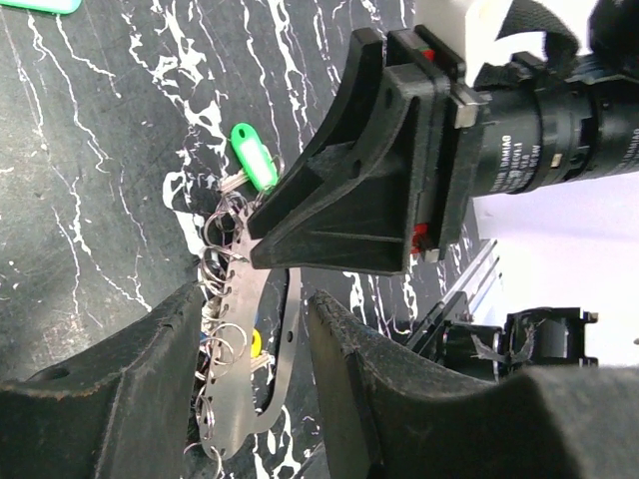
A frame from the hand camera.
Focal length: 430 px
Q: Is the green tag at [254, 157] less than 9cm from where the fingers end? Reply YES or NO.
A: NO
